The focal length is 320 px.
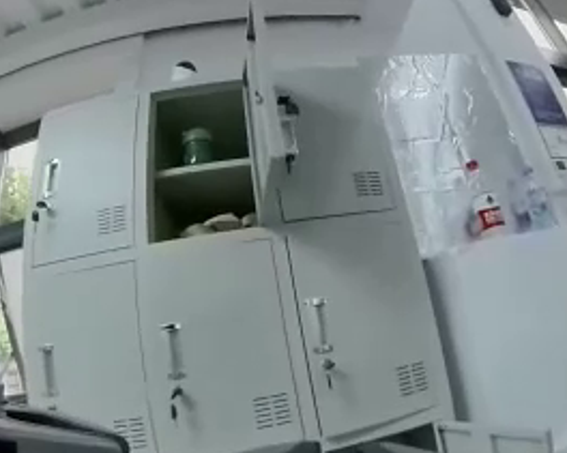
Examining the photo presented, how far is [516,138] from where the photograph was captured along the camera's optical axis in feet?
2.803

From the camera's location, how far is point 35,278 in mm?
654

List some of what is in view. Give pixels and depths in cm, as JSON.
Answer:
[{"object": "higher locker", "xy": [205, 166], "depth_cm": 81.0}]

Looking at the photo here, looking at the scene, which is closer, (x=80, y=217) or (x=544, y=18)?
(x=80, y=217)

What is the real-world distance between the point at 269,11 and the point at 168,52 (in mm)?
528

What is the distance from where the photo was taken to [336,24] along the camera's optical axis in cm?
162.4

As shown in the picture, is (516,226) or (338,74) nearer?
(516,226)

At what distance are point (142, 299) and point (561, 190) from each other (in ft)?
5.897

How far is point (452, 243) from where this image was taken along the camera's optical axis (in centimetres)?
76.2

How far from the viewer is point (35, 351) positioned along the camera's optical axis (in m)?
0.591

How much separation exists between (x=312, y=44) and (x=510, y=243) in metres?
1.374

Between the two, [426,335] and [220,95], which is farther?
[220,95]

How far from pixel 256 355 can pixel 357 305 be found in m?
0.227

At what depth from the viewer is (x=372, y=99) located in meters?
0.843

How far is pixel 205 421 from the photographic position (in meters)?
0.545

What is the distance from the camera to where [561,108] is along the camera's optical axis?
4.898 feet

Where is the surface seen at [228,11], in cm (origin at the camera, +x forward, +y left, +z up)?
(154.6, 29.3, 107.6)

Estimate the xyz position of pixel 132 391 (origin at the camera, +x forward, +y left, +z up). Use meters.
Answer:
(0.565, 0.308, -0.310)
